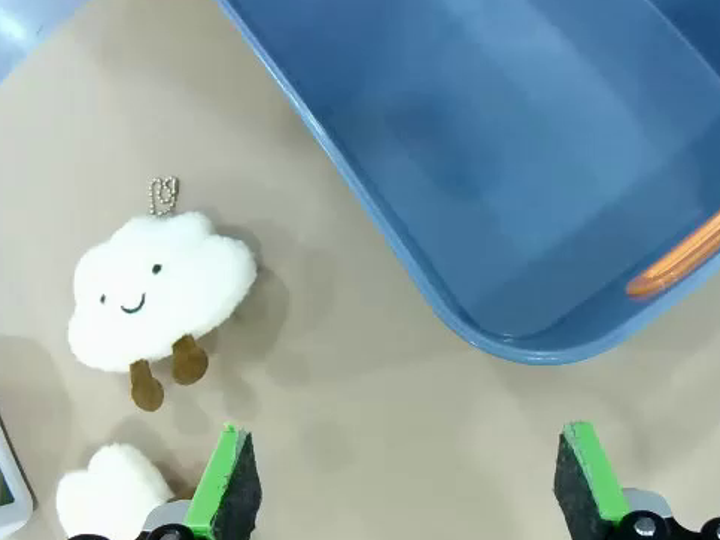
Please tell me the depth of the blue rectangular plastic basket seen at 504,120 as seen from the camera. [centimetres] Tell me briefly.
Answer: Around 24.8 cm.
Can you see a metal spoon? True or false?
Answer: false
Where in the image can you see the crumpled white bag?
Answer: I can't see the crumpled white bag here.
